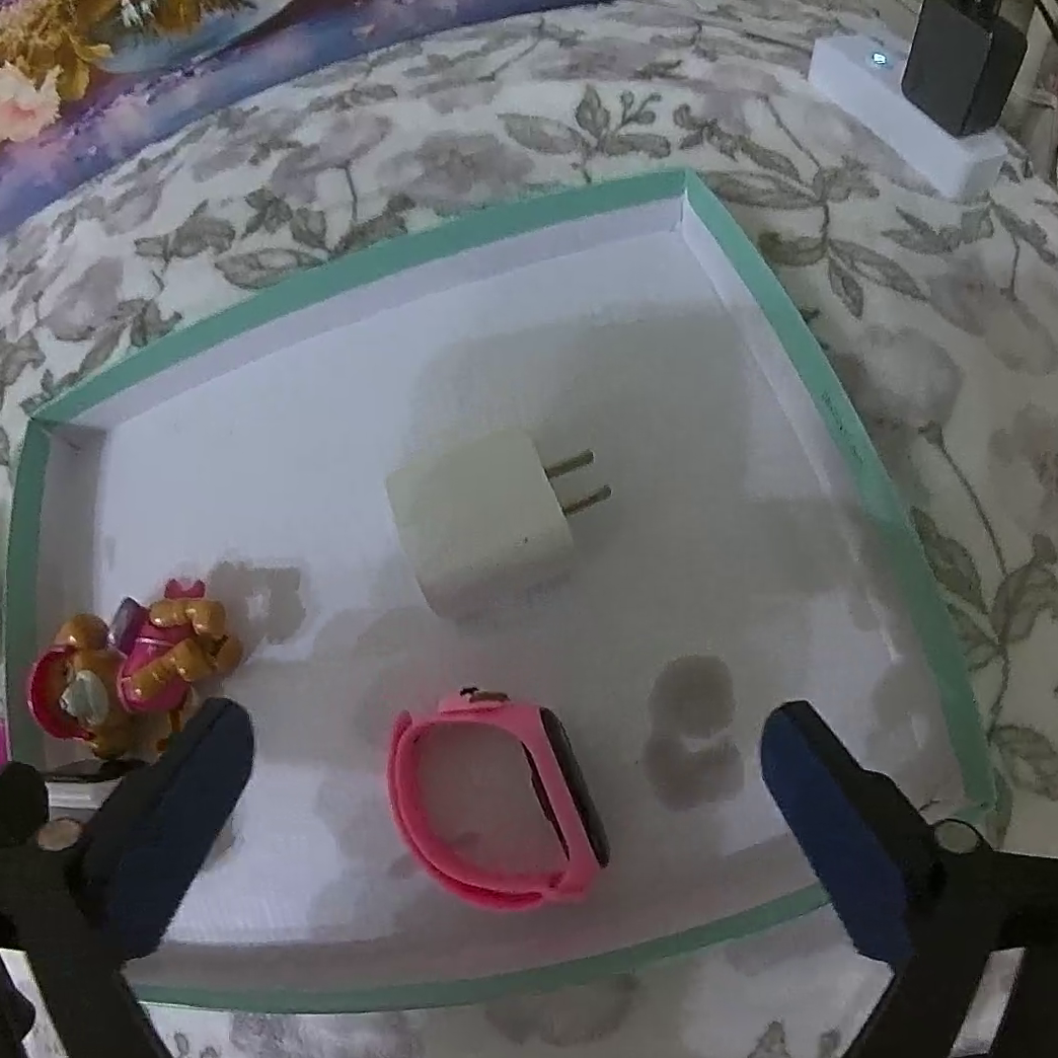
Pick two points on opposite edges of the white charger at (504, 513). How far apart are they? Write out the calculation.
Physical span ~ 4.3 cm
Edge pixels: (472, 440), (535, 585)
Span in the image = sqrt((535 - 472)**2 + (585 - 440)**2) = 158 px
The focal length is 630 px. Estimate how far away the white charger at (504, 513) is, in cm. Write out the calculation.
Distance = focal length * physical span / span in the image = 630 * 4.3 / 158 = 17.1 cm
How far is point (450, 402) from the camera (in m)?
0.210
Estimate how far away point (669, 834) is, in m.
0.152
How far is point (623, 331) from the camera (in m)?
0.209
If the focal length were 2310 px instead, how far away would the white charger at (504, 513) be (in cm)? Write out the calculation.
Distance = focal length * physical span / span in the image = 2310 * 4.3 / 158 = 62.9 cm
